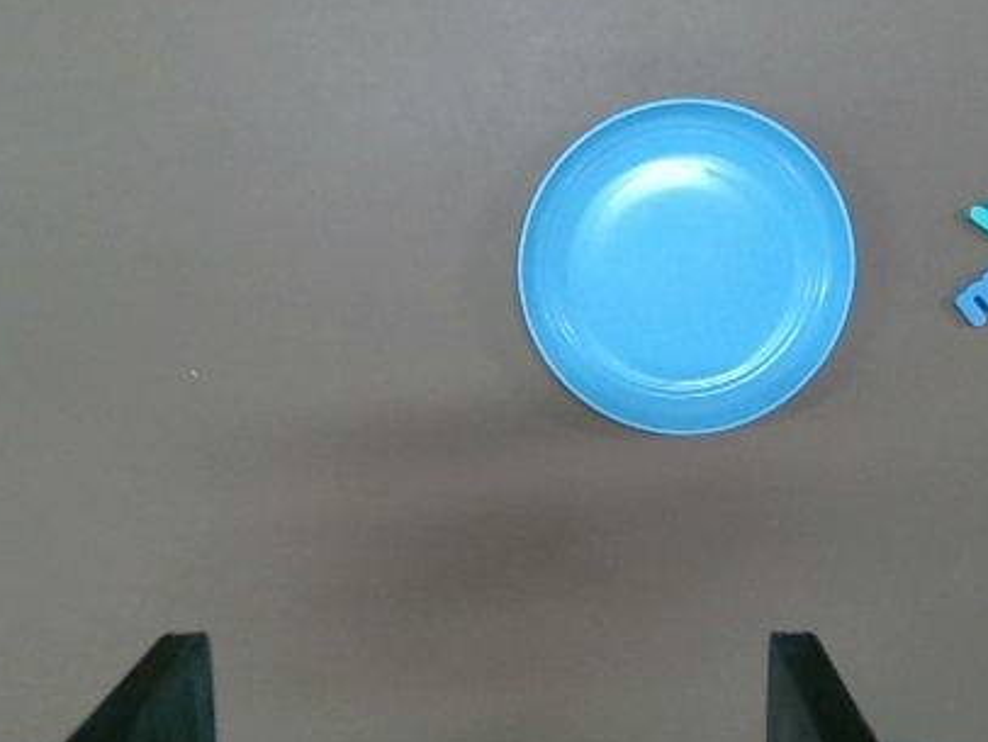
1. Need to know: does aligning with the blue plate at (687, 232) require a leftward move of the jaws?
No.
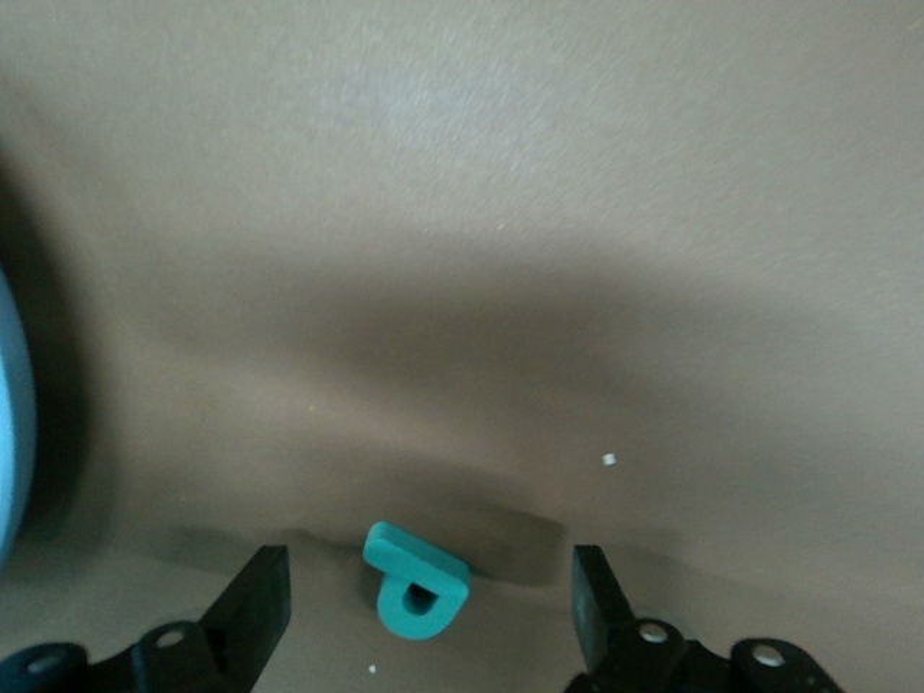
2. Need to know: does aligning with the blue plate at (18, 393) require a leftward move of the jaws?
Yes.
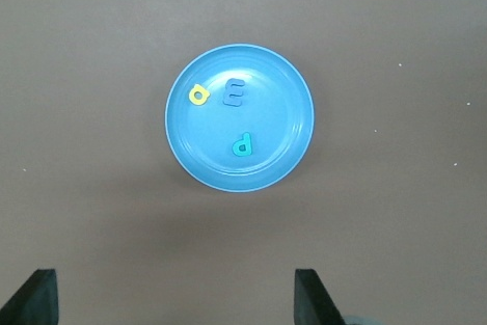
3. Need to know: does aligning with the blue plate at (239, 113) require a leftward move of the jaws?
No.
